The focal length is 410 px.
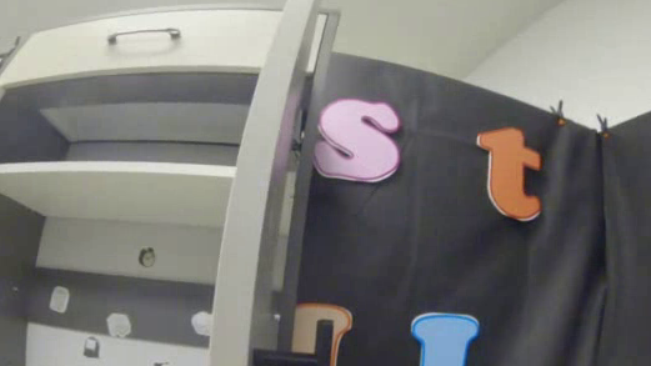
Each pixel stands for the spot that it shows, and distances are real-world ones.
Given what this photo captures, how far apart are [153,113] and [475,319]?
2.499 ft

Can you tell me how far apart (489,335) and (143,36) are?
2.943 feet

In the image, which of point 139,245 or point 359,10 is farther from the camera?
point 359,10

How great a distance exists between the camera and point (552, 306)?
75.1 cm

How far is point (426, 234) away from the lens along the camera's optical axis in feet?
2.658

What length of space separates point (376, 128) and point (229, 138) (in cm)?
33.8

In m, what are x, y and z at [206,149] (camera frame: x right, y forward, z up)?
(-0.218, 0.730, 0.080)

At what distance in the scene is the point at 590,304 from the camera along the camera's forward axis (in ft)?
2.518

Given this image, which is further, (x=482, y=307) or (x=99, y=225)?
(x=482, y=307)

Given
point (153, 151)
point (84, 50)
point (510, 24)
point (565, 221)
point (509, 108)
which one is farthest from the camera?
point (510, 24)

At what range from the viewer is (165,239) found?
25.09 inches

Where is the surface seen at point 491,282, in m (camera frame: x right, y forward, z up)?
(0.362, 0.790, -0.232)

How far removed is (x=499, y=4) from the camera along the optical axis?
6.323 feet

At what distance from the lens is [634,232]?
0.778 meters

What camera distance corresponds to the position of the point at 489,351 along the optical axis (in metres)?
0.730

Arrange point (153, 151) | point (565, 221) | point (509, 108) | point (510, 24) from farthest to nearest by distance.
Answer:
point (510, 24)
point (509, 108)
point (565, 221)
point (153, 151)

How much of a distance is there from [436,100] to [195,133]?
2.008 ft

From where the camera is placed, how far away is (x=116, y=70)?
0.486 metres

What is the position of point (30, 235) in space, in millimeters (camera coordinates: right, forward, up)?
(-519, 567, -56)

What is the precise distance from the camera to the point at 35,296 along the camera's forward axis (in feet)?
1.775

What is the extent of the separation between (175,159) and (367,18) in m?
1.906

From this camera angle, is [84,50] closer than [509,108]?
Yes

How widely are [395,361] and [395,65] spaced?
2.797 feet
